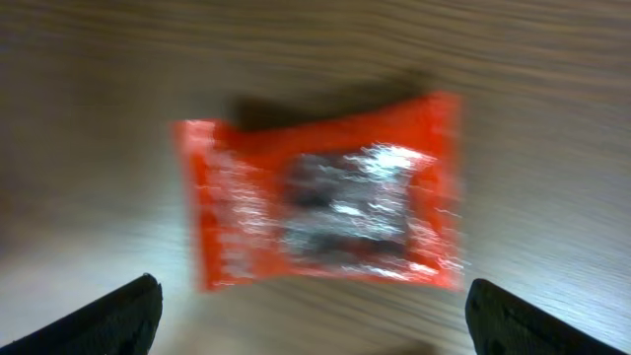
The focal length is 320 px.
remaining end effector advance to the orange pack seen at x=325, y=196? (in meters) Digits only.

0.086

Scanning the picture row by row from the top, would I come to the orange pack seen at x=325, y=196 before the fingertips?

yes

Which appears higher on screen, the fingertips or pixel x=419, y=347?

the fingertips

